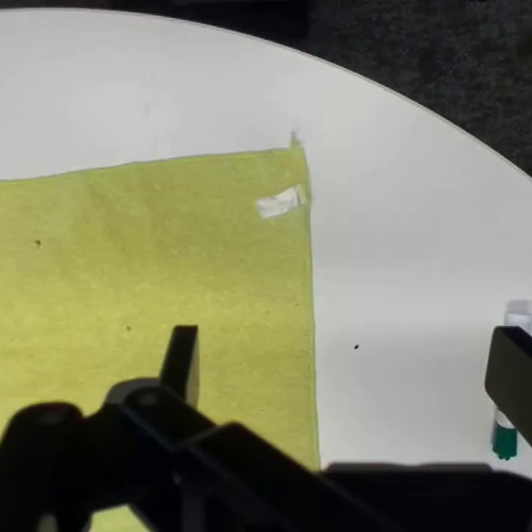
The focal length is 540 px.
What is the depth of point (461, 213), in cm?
43.0
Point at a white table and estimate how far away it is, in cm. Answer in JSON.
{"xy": [411, 258], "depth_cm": 44.0}
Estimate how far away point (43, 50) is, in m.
0.454
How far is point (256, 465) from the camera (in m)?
0.087
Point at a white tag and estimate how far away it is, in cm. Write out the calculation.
Location: (280, 202)
Endpoints: (257, 210), (303, 195)
Size in pixels = sqrt((303 - 257)**2 + (210 - 195)**2) = 48 px
Physical size ~ 4.0 cm
Distance = focal length * physical size / size in pixels = 540 * 4.0 / 48 = 45.0 cm
